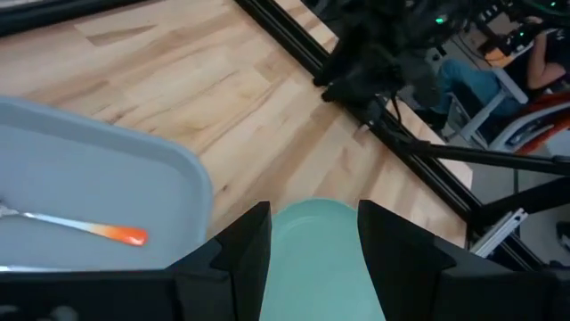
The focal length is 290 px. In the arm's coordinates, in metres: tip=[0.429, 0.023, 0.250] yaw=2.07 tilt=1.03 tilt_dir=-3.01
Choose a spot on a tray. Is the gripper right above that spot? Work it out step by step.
Tray: at (90, 170)
Going straight down, the gripper lands at: (173, 300)
Error right in the image ≈ -0.112 m
Error up in the image ≈ 0.119 m
Image right, in the arm's axes = (cos(yaw), sin(yaw)) = (cos(2.07), sin(2.07)) = (-0.479, 0.878)
Image up, in the arm's axes = (-sin(yaw), cos(yaw)) = (-0.878, -0.479)
Move = error right × image right + error up × image up = -0.112 × (-0.479, 0.878) + 0.119 × (-0.878, -0.479) = (-0.051, -0.155) m
New position = tip + move = (0.429, 0.023) + (-0.051, -0.155) = (0.378, -0.132) m
Distance to move = √((-0.051)² + (-0.155)²) = 0.163 m
Lined up (within 0.02 m)? 0.163 ≥ 0.02, so no
